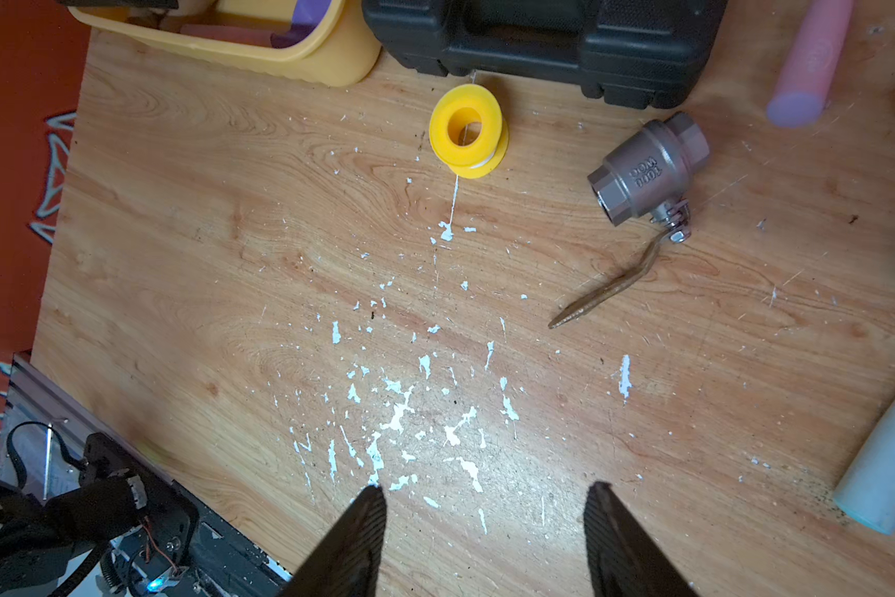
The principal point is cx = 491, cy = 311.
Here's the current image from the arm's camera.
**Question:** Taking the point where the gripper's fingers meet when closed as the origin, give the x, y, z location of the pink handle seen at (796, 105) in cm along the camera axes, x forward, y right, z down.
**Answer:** (9.8, 17.1, -15.3)

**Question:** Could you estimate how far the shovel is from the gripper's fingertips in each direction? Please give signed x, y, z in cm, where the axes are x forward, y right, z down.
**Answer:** (9.6, 21.9, 3.6)

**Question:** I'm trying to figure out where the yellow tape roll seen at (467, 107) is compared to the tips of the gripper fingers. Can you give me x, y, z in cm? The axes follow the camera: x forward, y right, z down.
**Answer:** (16.9, -1.5, -19.0)

